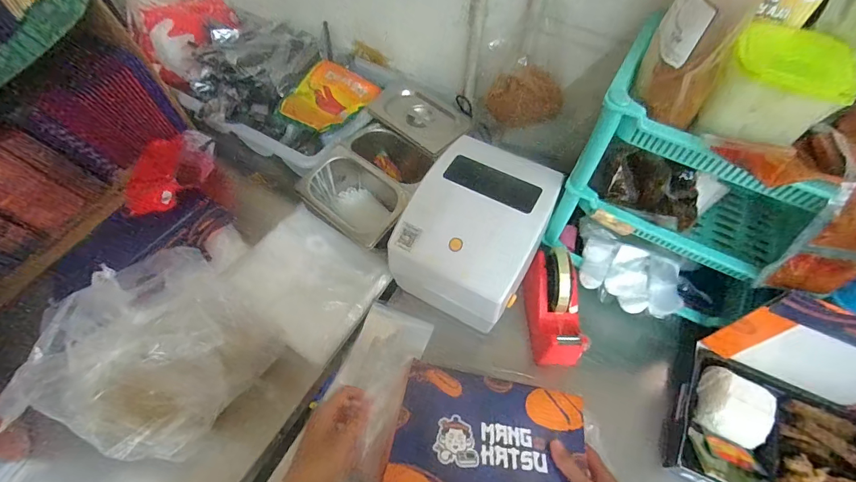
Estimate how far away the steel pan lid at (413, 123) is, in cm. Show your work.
Opposite edges: (382, 90), (456, 139)
Real size: about 15.9 cm
Apparent size = sqrt((456 - 382)^2 + (139 - 90)^2) = 89 px
Focal length: about 400 px
Distance = focal length * real size / apparent size = 400 * 15.9 / 89 = 71.5 cm
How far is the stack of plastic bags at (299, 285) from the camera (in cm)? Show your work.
Opposite edges: (260, 240), (360, 320)
Real size: about 19.9 cm
Apparent size = sqrt((360 - 260)^2 + (320 - 240)^2) = 128 px
Distance = focal length * real size / apparent size = 400 * 19.9 / 128 = 62.2 cm
